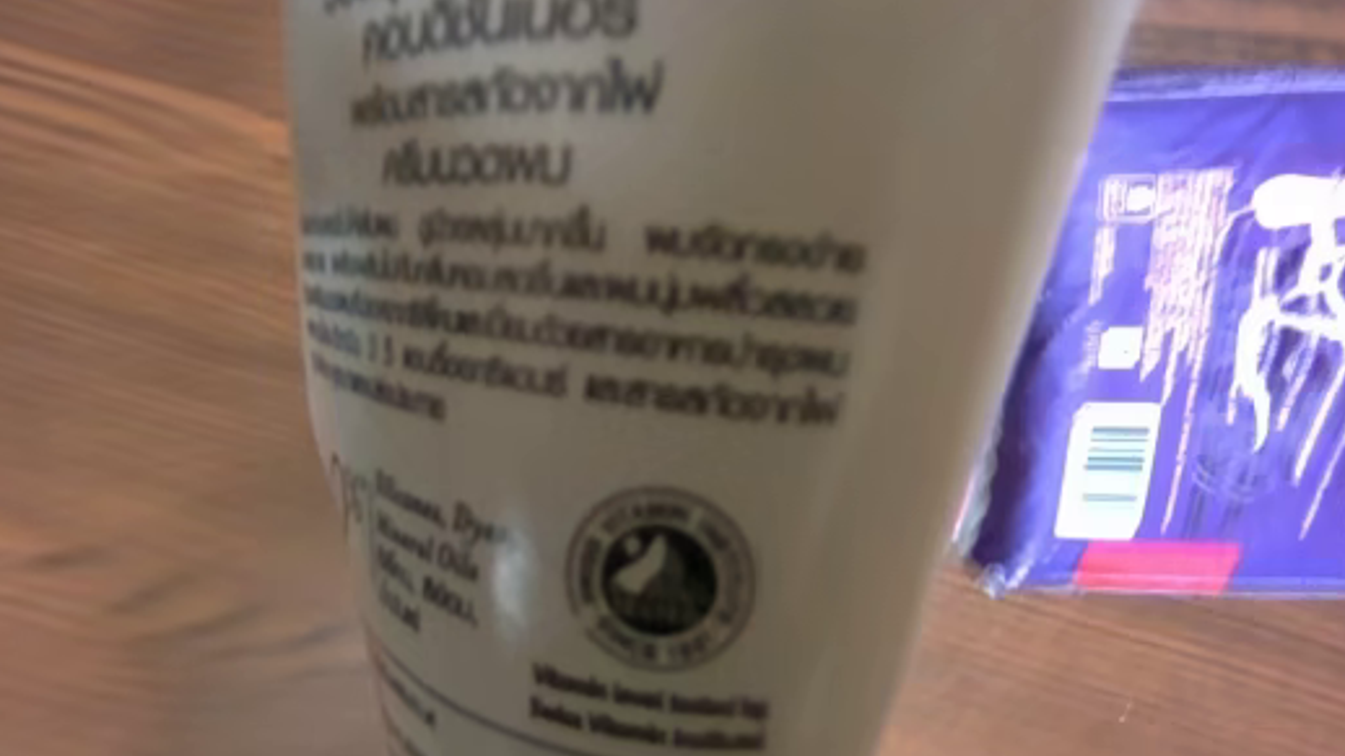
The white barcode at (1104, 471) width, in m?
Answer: 0.020 m
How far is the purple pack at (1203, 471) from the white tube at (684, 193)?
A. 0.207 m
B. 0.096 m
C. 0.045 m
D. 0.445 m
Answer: A
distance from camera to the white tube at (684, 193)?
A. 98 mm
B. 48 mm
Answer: B
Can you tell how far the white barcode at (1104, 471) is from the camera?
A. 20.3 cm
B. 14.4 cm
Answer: A
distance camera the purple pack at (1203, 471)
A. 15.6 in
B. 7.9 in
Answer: B
